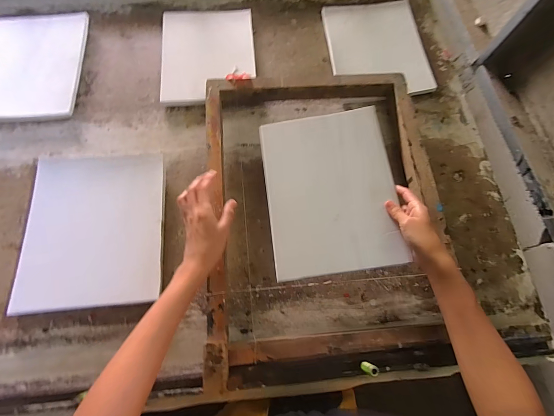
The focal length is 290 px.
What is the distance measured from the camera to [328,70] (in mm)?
640

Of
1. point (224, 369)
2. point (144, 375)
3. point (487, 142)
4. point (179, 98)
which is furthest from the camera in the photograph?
point (487, 142)

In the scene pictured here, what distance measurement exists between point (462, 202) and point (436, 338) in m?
0.267

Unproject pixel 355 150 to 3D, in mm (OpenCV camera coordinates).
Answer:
(132, -97, 486)

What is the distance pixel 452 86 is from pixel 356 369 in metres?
0.608

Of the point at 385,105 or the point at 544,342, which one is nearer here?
the point at 544,342

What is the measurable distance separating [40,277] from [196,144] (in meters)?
0.347

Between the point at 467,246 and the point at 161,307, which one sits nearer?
the point at 161,307

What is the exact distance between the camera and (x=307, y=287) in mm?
487

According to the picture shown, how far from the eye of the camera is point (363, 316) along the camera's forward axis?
475mm

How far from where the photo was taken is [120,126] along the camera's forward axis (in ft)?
1.915

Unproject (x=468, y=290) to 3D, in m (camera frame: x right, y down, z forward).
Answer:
(0.239, 0.103, 0.360)

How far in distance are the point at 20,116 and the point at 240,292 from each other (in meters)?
0.567

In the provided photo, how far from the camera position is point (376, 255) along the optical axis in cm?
44.1

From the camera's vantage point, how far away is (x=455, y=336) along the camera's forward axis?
14.63 inches

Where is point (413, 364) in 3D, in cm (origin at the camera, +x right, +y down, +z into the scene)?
(20.3, 23.3, 42.7)

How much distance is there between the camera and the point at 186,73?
0.616 metres

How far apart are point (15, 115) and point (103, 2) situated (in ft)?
1.157

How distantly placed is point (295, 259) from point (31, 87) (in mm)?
646

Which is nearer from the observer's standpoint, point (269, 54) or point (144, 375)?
point (144, 375)

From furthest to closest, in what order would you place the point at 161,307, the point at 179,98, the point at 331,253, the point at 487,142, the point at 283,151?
the point at 487,142, the point at 179,98, the point at 283,151, the point at 331,253, the point at 161,307

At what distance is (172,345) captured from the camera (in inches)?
17.69

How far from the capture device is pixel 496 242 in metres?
0.521
